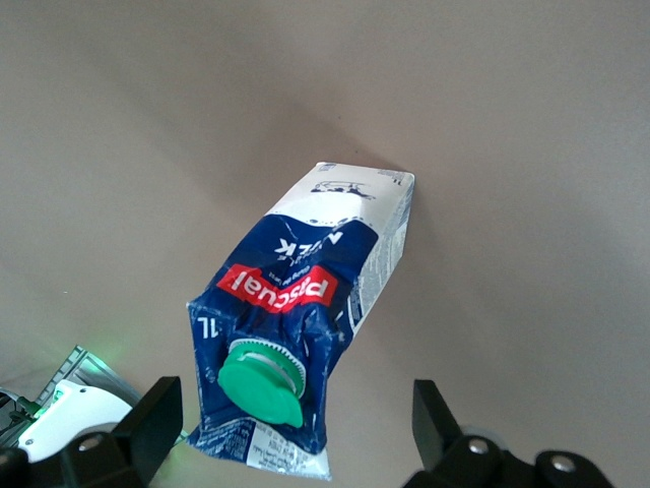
What's the grasp width for the cap at pixel (262, 380) in mm? No need to be exact.
31 mm
